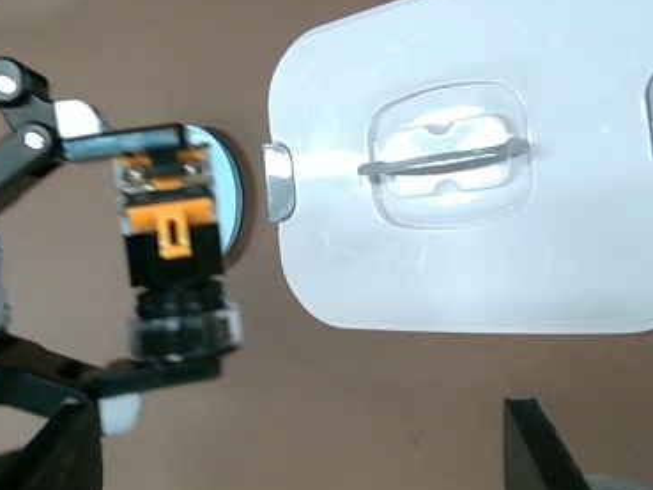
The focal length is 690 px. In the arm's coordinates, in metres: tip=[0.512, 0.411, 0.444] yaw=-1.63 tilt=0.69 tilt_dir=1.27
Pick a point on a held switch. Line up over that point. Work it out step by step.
Held switch: at (176, 239)
Going straight down, the gripper lands at: (642, 278)
Offset right in the picture ≈ -0.063 m
Offset up in the picture ≈ 0.038 m
Picture right, in the arm's axes = (cos(yaw), sin(yaw)) = (cos(-1.63), sin(-1.63)) = (-0.059, -0.998)
Picture up, in the arm's axes = (-sin(yaw), cos(yaw)) = (0.998, -0.059)
Move = offset right × picture right + offset up × picture up = -0.063 × (-0.059, -0.998) + 0.038 × (0.998, -0.059) = (0.042, 0.061) m
Target = tip + move = (0.512, 0.411) + (0.042, 0.061) = (0.554, 0.472) m
Length of the move = √(0.042² + 0.061²) = 0.074 m
Lined up already (within 0.02 m)? 0.074 ≥ 0.02, so no
